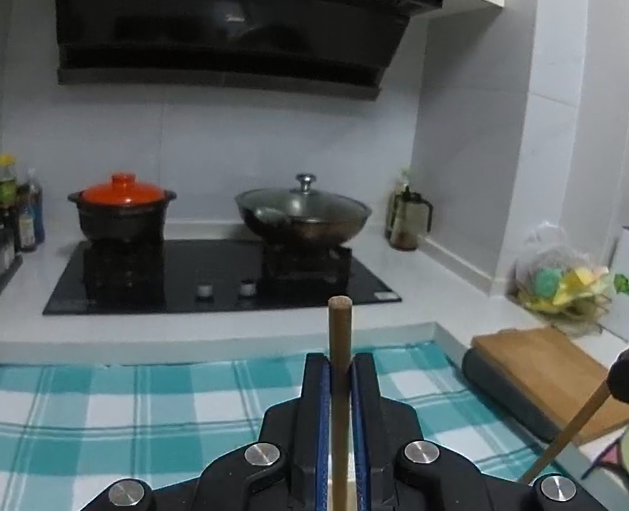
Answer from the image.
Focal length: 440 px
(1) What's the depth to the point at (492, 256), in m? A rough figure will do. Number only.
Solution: 1.03
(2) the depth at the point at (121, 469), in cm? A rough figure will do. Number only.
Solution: 49
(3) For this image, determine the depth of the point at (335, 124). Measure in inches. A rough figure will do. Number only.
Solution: 50
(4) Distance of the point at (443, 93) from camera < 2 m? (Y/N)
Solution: Y
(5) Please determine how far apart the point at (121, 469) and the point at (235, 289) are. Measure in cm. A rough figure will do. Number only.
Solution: 49
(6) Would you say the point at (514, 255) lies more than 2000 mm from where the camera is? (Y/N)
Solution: N
